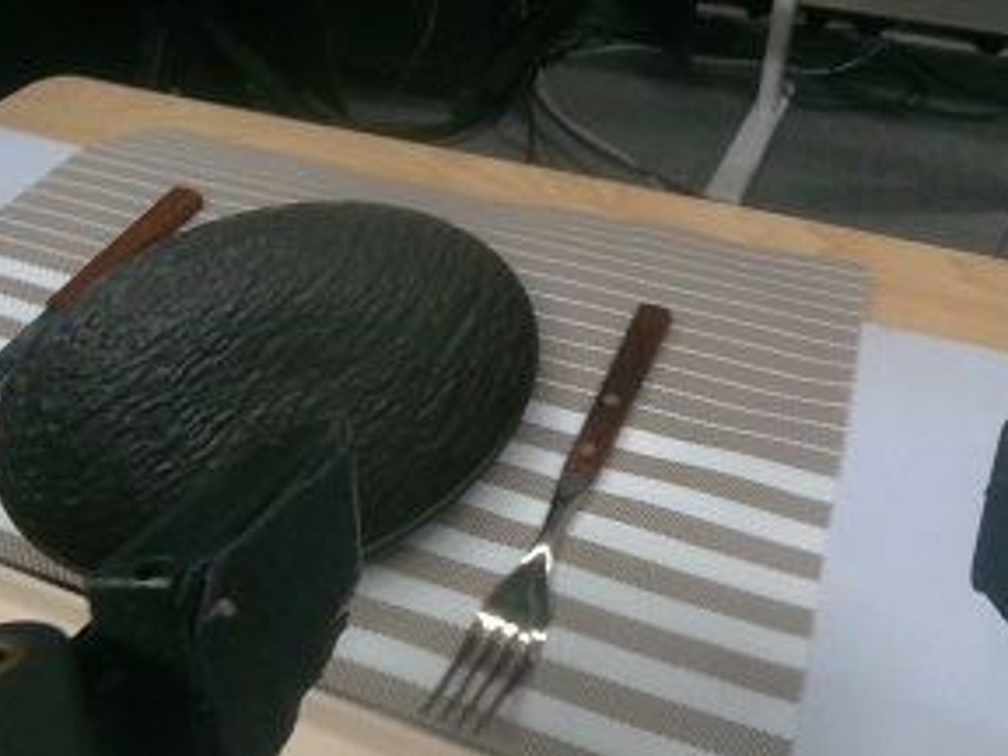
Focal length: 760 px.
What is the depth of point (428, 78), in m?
1.528
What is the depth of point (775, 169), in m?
1.538
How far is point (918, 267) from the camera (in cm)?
40.4
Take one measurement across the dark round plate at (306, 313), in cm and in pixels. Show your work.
Actual span ≈ 20.6 cm
Edge pixels: (1, 398), (532, 365)
Span in the image = √((532 - 1)² + (398 - 365)²) = 532 px
